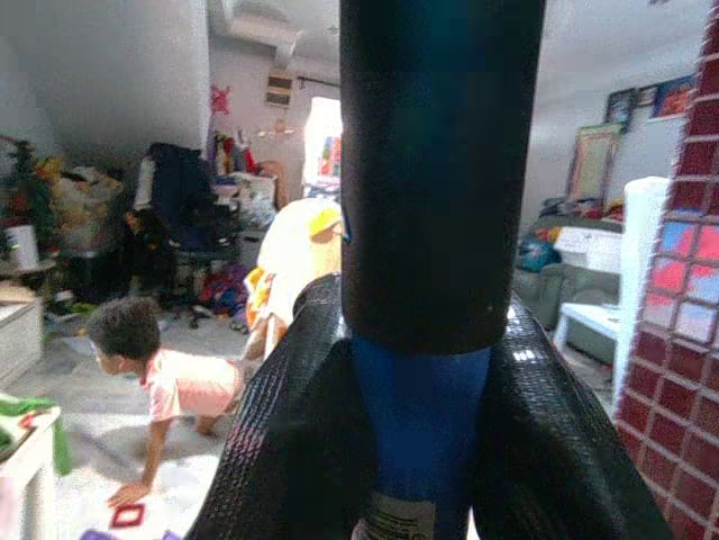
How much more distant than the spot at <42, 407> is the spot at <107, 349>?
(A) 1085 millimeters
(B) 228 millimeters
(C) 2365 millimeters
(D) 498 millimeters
(B)
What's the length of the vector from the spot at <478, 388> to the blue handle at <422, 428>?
9 millimeters
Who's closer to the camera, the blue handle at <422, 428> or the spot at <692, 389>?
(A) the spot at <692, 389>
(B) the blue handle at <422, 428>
(B)
